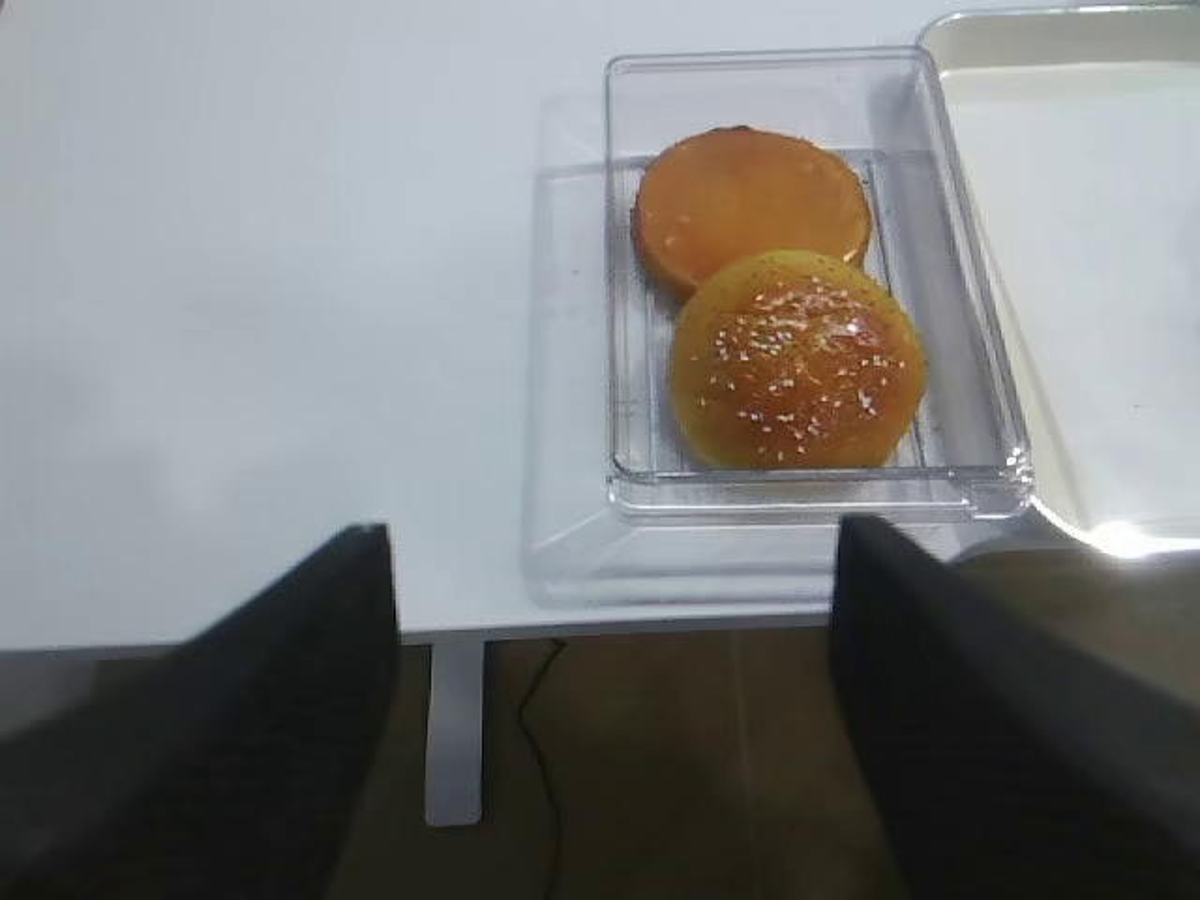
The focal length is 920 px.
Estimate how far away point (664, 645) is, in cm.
115.5
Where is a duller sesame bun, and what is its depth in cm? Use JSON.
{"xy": [797, 362], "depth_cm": 29.8}
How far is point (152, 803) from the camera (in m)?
0.06
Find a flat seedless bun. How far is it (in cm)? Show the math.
Position in the image: (750, 205)
Opposite edges: (634, 227), (859, 178)
Size in the image = sqrt((859 - 634)**2 + (227 - 178)**2) = 230 px
Actual size ~ 9.6 cm
Depth = focal length * actual size / size in the image = 920 * 9.6 / 230 = 38.4 cm
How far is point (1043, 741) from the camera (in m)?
0.07
